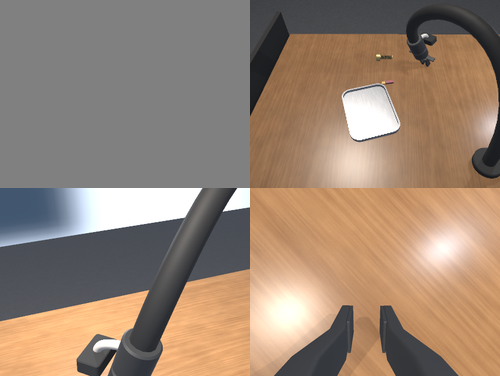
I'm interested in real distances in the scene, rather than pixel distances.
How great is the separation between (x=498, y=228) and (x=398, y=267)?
0.350ft

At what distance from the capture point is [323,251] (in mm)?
110

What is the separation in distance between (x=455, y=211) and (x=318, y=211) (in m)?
0.12

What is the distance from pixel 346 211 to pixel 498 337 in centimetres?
15.8

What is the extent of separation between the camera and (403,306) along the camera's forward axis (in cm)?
11.5

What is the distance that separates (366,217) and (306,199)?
4.8 cm

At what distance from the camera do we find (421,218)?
13.1 cm

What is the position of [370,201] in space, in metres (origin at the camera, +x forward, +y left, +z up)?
(0.125, 0.004, 0.066)

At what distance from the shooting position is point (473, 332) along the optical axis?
12.3 cm

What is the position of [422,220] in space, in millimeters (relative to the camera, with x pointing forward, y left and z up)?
(131, -40, 53)

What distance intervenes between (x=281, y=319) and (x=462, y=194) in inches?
7.27

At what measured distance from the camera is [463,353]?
118 millimetres

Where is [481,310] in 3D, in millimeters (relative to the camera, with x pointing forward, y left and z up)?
(128, -86, -23)

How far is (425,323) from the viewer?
11.6cm

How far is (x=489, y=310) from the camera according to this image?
12.9cm

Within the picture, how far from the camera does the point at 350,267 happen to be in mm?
112

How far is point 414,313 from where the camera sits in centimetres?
11.6
